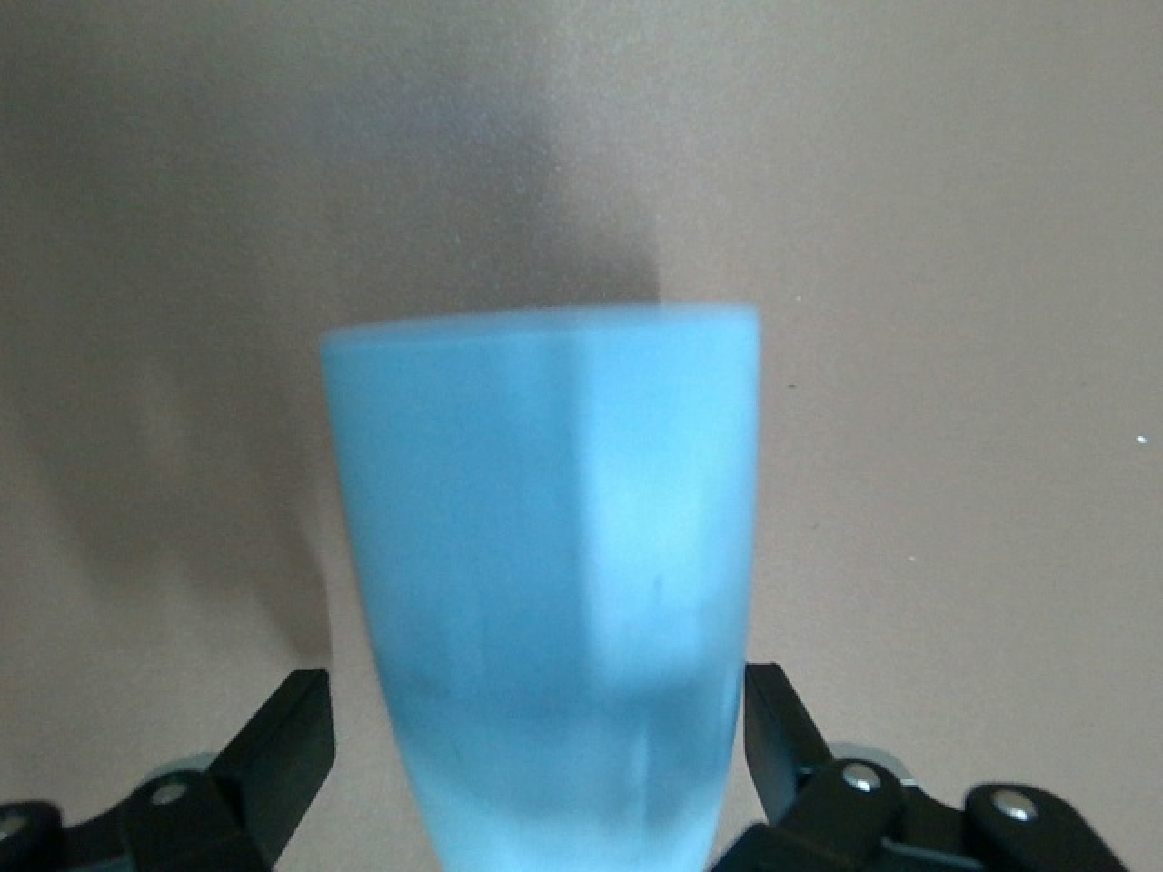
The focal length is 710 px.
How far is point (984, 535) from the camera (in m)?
0.18
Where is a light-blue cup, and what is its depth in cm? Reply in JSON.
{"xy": [547, 464], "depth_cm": 11.1}
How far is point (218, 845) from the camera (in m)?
0.09
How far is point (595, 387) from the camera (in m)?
0.11
